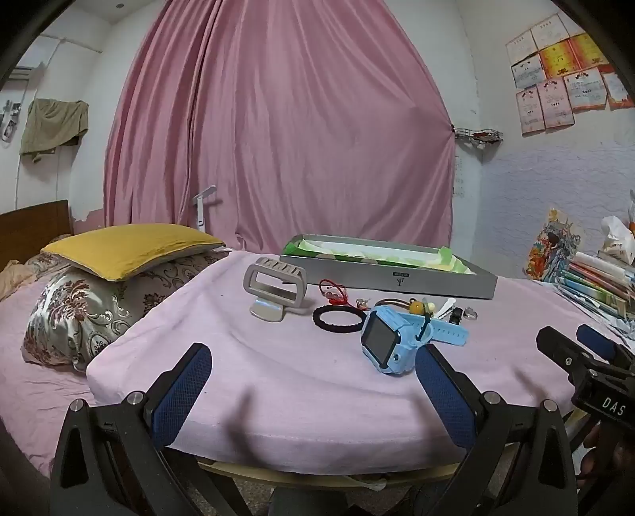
Work out how far the surface at [408, 210] is from the camera's viewpoint. In cm, please. Just the number.

130.8

Estimate depth: the surface at [139, 129]. In cm, please. Just the number.

115.9

How far away does the surface at [494, 243] sit from the point where this was shot (cm)? Just the number.

114.3

Has the surface at [157, 174] got more than 200 centimetres of space between it and the camera? Return a boolean.

false

Please tell me the depth of the surface at [261, 466] as seen from the camera. In cm, please. Just the number.

10.9

Estimate depth: the surface at [298, 218]. In cm, please. Just the number.

137.8

How far away from the viewer does the surface at [381, 317] sit (cm)? Just the number.

17.3

What's the straight distance from the surface at [298, 218] over to the surface at [408, 210] (cm)? Just the number.

63.9

